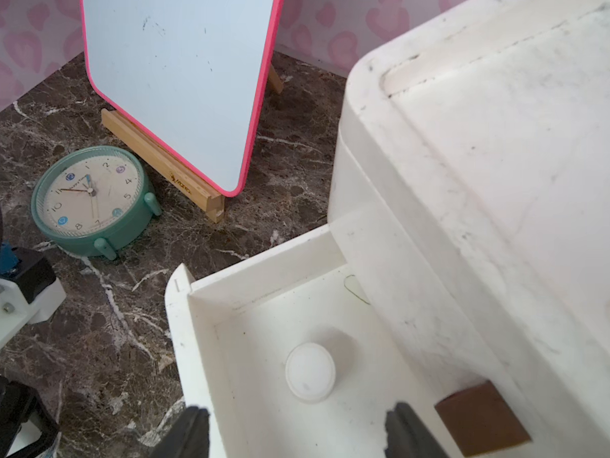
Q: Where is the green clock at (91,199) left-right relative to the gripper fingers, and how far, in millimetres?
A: left by 232
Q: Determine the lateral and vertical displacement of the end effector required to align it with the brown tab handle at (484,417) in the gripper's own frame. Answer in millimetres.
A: right by 70, then down by 25
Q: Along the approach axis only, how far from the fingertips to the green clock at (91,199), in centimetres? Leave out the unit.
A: 29.7
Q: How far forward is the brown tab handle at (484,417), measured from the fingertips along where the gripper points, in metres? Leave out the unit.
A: 0.021
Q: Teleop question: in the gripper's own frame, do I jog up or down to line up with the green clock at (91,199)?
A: down
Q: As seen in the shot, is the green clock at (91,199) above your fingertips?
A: yes
